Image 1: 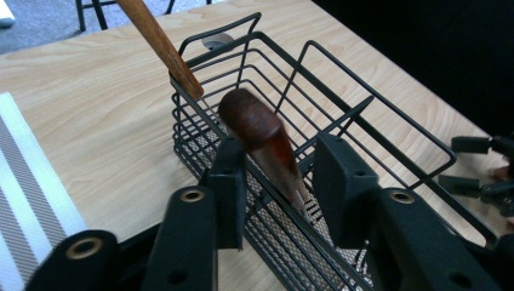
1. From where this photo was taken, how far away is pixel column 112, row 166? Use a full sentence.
From the viewpoint of this photo, pixel column 112, row 166 is 25 cm away.
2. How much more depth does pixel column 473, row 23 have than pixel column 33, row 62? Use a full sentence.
Measured from the camera, pixel column 473, row 23 sits behind pixel column 33, row 62 by 66 cm.
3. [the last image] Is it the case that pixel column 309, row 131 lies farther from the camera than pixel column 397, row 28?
No
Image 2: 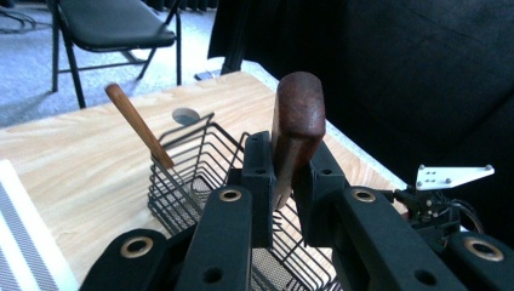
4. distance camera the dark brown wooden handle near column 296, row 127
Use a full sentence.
The distance from the camera to the dark brown wooden handle near column 296, row 127 comes out to 7 cm.
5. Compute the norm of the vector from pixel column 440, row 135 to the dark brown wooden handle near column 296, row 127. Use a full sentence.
Going straight from pixel column 440, row 135 to the dark brown wooden handle near column 296, row 127 covers 130 cm.
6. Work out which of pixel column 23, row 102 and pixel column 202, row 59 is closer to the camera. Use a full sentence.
Of pixel column 23, row 102 and pixel column 202, row 59, the lower depth value goes to pixel column 23, row 102.
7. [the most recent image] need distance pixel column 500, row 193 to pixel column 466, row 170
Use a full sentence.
As the crow flies, pixel column 500, row 193 to pixel column 466, row 170 is 97 cm.
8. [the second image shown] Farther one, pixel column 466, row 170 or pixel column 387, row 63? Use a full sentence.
Of pixel column 466, row 170 and pixel column 387, row 63, the one sitting further away is pixel column 387, row 63.
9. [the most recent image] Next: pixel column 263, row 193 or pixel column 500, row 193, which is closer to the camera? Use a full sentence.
Measured from the camera, the closer of pixel column 263, row 193 and pixel column 500, row 193 is pixel column 263, row 193.
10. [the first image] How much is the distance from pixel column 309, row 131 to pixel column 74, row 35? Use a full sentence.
A string stretched from pixel column 309, row 131 to pixel column 74, row 35 would measure 127 cm.
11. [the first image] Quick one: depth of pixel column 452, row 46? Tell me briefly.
Pixel column 452, row 46 is at a depth of 102 cm.
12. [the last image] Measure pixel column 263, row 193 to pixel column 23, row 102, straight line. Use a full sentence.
Going straight from pixel column 263, row 193 to pixel column 23, row 102 covers 147 cm.
